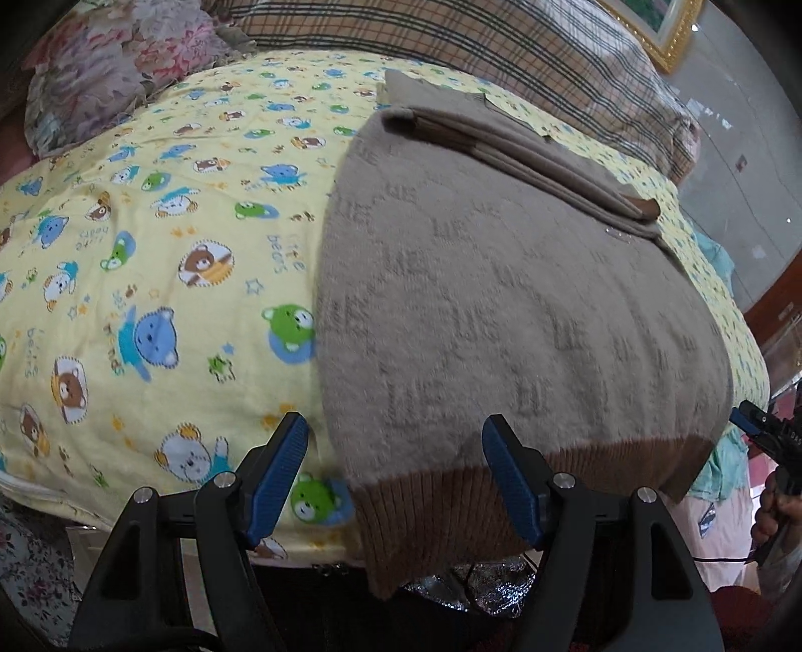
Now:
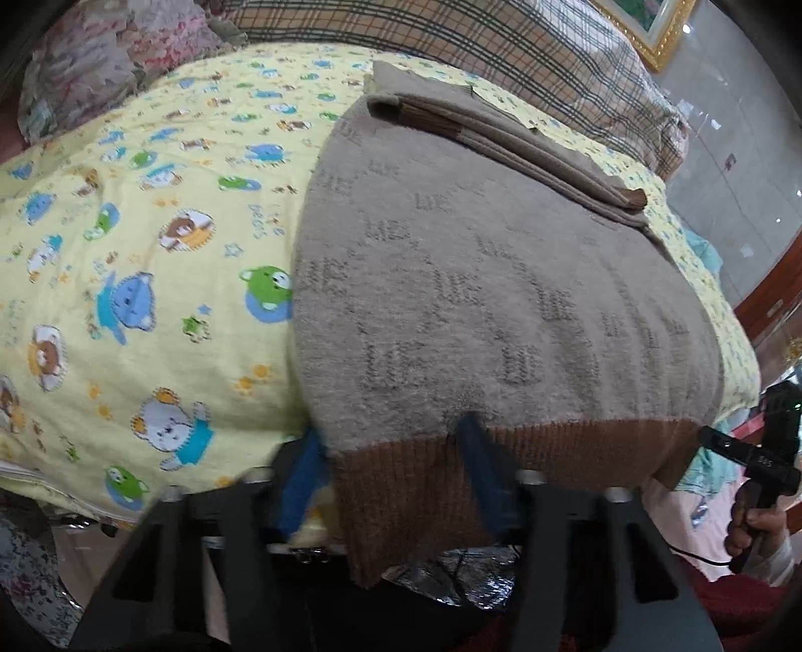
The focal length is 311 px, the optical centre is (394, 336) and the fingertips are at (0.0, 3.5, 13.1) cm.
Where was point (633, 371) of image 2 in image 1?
[642, 394]
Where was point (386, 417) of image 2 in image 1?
[406, 452]
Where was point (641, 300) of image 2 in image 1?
[652, 319]
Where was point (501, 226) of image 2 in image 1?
[518, 252]
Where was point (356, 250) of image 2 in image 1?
[376, 286]
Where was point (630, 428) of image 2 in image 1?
[637, 449]
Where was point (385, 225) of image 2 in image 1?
[403, 258]
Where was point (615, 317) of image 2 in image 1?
[626, 340]
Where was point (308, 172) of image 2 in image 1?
[324, 197]
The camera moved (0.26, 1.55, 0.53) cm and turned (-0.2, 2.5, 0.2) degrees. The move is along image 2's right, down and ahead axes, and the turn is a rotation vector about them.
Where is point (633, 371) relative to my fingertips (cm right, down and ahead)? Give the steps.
Same point in image 1: (642, 394)
Lens distortion: too large to triangulate
Depth by eye: about 16.1 cm
Right of the camera: about 15.9 cm
Down from the camera: about 2.3 cm
Offset = (right, down, depth) - fingertips = (15.9, 2.3, 16.1) - (0.0, 3.5, 13.1) = (15.9, -1.2, 3.0) cm
Is that point where the fingertips would close? no
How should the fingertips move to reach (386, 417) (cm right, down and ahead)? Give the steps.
Same point in image 1: (406, 452)
Lens distortion: too large to triangulate
Depth by eye: about 10.9 cm
Right of the camera = (x - centre x) * depth / focal length = (386 - 394) * 10.9 / 311 = -0.3 cm
Down from the camera = (y - centre y) * depth / focal length = (417 - 336) * 10.9 / 311 = 2.8 cm
Offset = (right, down, depth) - fingertips = (-0.3, 2.8, 10.9) - (0.0, 3.5, 13.1) = (-0.3, -0.7, -2.2) cm
Is that point where the fingertips would close? maybe
